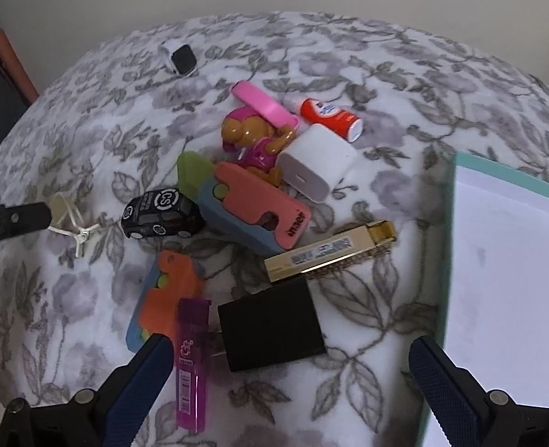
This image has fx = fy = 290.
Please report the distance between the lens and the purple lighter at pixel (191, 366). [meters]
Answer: That's 0.137 m.
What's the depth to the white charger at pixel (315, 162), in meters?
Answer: Approximately 0.180 m.
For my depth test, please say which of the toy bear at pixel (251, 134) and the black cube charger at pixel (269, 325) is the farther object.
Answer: My answer is the toy bear.
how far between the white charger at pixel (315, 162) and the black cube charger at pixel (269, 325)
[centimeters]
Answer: Roughly 10.4 cm.
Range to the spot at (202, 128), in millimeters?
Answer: About 263 mm from the camera.
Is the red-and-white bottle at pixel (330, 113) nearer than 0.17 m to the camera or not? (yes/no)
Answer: No.
